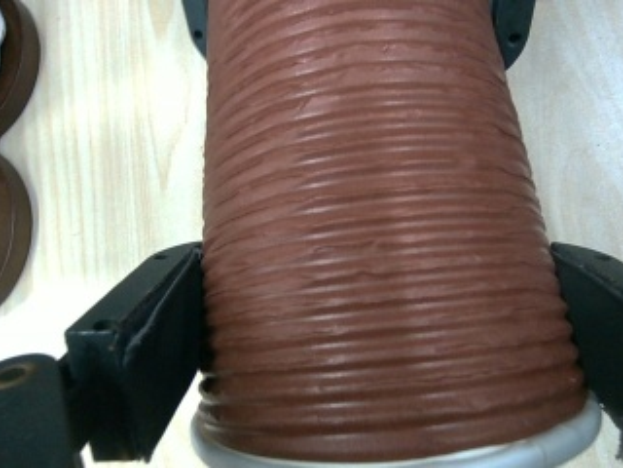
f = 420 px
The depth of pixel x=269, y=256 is 69 mm.
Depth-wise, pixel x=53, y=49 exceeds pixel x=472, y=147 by 185 mm.
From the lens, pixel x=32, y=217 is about 243 mm away.
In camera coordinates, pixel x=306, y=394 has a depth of 61 mm.
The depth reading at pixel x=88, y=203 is 235 mm.
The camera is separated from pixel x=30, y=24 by 255 mm.
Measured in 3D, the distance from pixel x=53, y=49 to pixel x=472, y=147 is 273 mm.
